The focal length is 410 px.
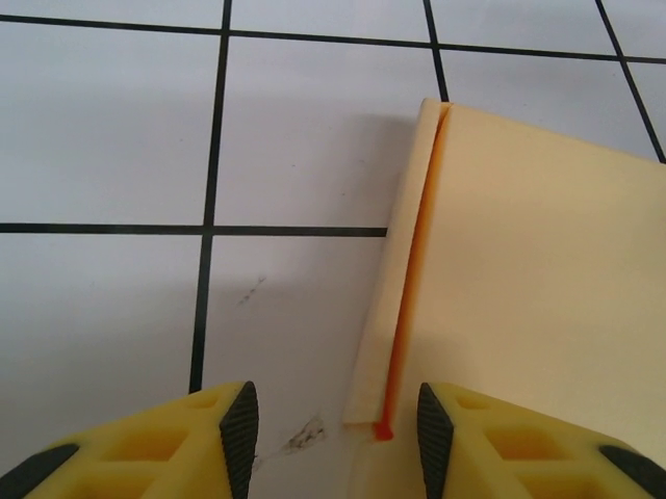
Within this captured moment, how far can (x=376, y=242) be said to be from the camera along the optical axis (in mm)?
156

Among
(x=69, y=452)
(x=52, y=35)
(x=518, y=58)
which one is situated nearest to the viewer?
(x=69, y=452)

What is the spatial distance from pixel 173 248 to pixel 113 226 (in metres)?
0.02

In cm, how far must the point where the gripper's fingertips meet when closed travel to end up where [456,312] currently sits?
3.9

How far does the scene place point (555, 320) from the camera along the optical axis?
111 millimetres

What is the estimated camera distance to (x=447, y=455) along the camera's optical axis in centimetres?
7.2

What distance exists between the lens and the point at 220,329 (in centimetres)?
13.7

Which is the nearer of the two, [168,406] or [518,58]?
[168,406]

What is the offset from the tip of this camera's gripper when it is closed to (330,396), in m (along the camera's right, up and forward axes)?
(-0.002, -0.013, 0.039)

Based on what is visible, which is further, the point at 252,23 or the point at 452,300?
the point at 252,23

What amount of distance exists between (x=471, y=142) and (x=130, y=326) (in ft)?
0.41

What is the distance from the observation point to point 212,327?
0.14 meters

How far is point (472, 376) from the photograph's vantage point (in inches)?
4.10

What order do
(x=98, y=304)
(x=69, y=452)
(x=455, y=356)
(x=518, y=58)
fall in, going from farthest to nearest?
(x=518, y=58) > (x=98, y=304) > (x=455, y=356) > (x=69, y=452)

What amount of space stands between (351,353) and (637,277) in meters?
0.09

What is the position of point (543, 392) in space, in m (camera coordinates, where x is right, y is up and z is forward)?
(0.055, -0.036, 0.105)

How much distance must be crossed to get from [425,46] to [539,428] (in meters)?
0.18

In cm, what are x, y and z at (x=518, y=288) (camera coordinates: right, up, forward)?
(5.1, -1.0, 11.2)

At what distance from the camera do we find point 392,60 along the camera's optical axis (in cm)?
19.2

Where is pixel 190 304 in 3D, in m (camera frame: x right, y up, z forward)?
(-0.048, -0.018, 0.140)

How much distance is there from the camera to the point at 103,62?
0.17 m

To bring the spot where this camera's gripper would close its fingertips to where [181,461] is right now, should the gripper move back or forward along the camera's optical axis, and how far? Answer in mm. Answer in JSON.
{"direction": "back", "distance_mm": 34}

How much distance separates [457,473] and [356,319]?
0.257ft

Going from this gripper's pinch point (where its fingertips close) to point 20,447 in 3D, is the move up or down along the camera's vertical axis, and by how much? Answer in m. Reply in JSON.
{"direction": "down", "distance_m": 0.023}

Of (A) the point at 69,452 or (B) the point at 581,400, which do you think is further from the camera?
(B) the point at 581,400

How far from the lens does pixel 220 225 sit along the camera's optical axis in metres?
0.15

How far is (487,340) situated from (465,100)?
0.410ft
